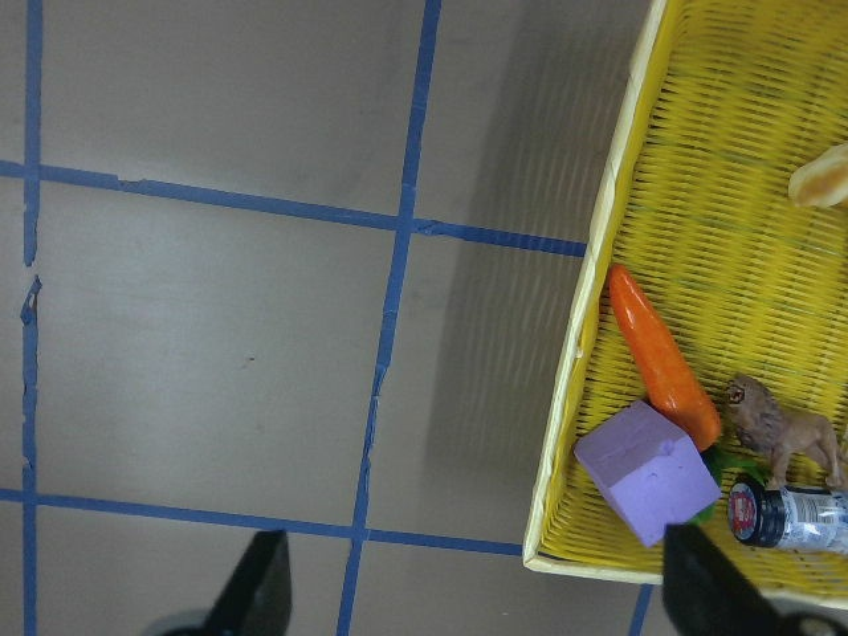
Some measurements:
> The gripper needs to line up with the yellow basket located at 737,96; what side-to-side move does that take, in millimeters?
Right 187 millimeters.
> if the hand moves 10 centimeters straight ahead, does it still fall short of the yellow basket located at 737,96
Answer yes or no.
Yes.
